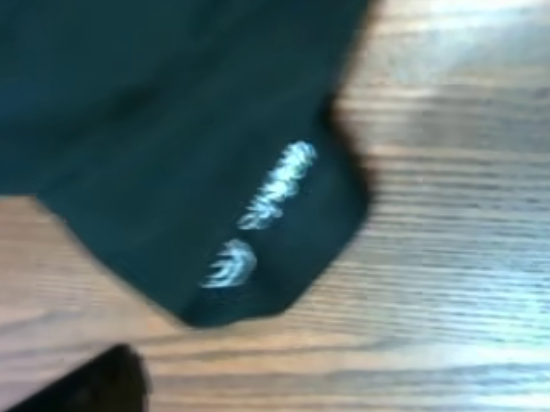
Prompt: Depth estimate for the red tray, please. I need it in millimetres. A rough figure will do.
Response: Not found

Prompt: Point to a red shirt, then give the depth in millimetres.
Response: Can't see any red shirt

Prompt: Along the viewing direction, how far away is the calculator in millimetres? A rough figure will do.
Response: Not in frame

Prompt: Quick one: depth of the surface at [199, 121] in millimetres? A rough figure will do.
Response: 214

